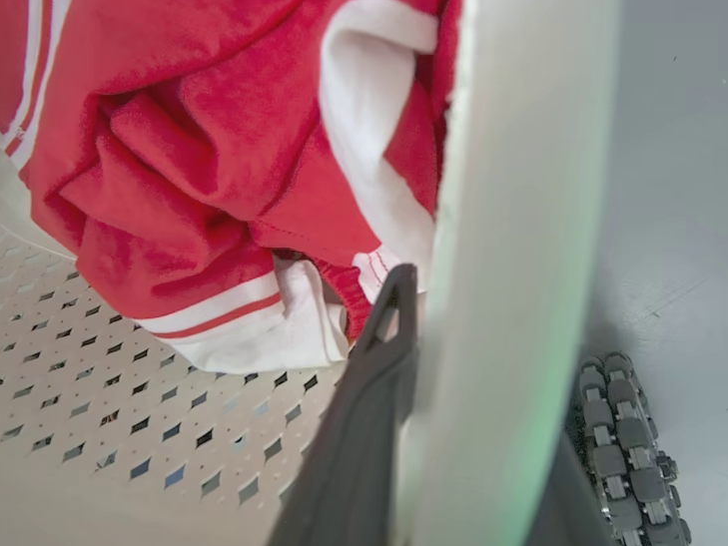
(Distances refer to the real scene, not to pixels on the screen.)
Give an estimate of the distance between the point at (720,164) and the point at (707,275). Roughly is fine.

roughly 10 centimeters

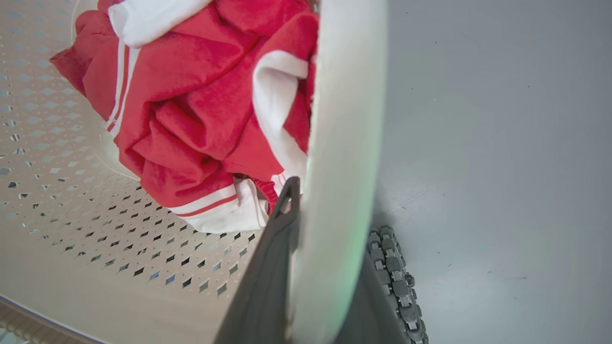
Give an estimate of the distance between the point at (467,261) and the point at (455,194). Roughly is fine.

roughly 15 centimeters

